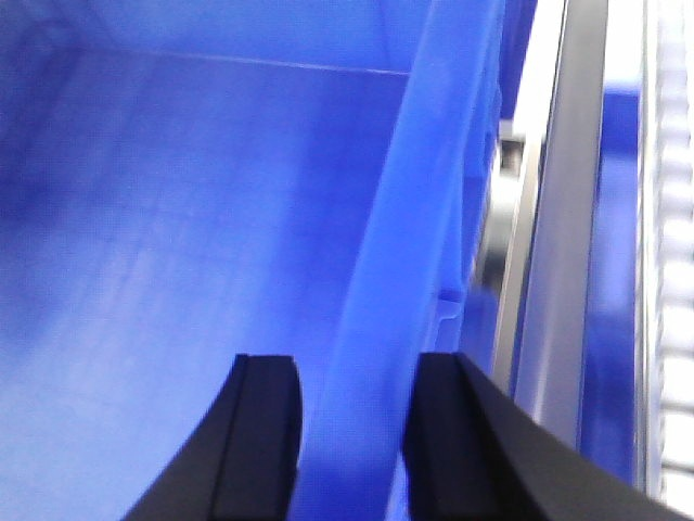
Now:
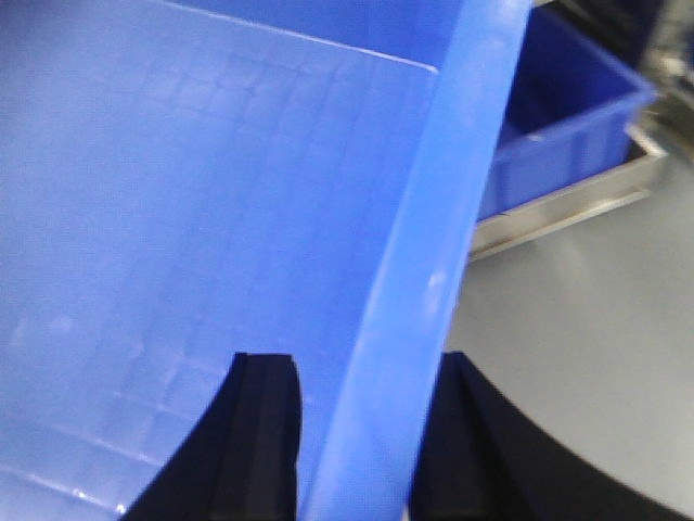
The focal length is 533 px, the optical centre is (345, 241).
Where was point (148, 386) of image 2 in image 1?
[182, 325]
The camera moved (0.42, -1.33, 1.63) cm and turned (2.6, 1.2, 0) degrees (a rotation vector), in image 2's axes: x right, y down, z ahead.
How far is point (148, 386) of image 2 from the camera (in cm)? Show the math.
Same point in image 1: (182, 325)
Lens distortion: small
With the camera's turn undone = (182, 325) rotated by (-2.6, -1.2, 0) degrees = (168, 351)
Parallax in y = 351 - 386 = -35 px
Pixels from centre = 351 - 241 = 110 px
Depth = (focal length * move down - pixels from centre * move ahead) / parallax = (533 * (-1.33) - 110 * 1.63) / (-35) = (-708.89 - 179.3) / (-35) = -888.19 / (-35) = 25.4 cm
